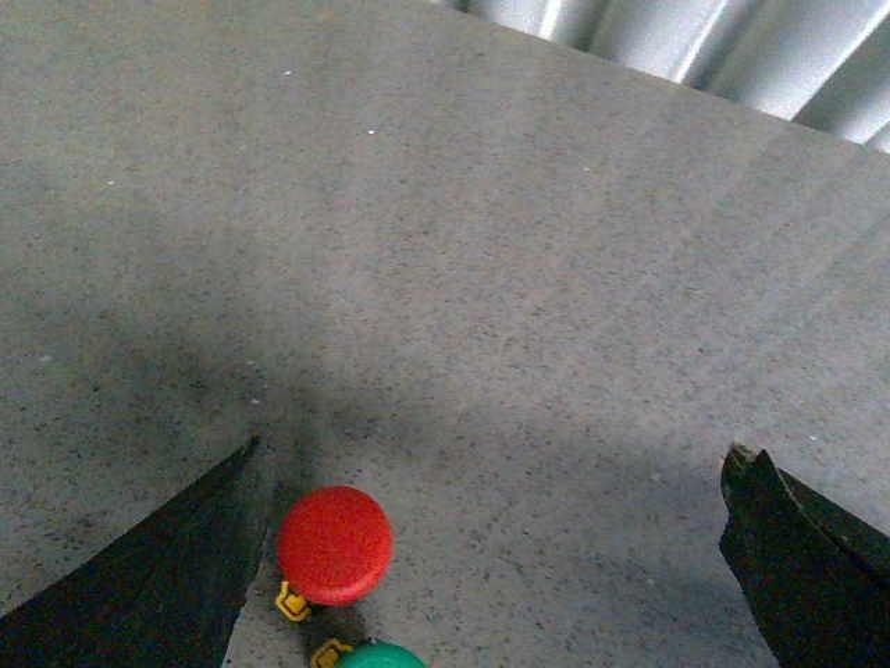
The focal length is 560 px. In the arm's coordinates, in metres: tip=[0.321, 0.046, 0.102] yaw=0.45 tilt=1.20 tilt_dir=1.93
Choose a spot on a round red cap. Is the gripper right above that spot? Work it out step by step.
Round red cap: pixel (335, 539)
Where the gripper would land: (362, 634)
Offset right in the image ≈ -0.020 m
Offset up in the image ≈ 0.015 m
Image right, in the arm's axes = (cos(yaw), sin(yaw)) = (cos(0.45), sin(0.45)) = (0.900, 0.435)
Image up, in the arm's axes = (-sin(yaw), cos(yaw)) = (-0.435, 0.900)
Move = offset right × image right + offset up × image up = -0.020 × (0.900, 0.435) + 0.015 × (-0.435, 0.900) = (-0.025, 0.005) m
Target = tip + move = (0.321, 0.046) + (-0.025, 0.005) = (0.296, 0.051) m
Length of the move = √((-0.025)² + 0.005²) = 0.025 m
Lined up (within 0.02 m)? 0.025 ≥ 0.02, so no
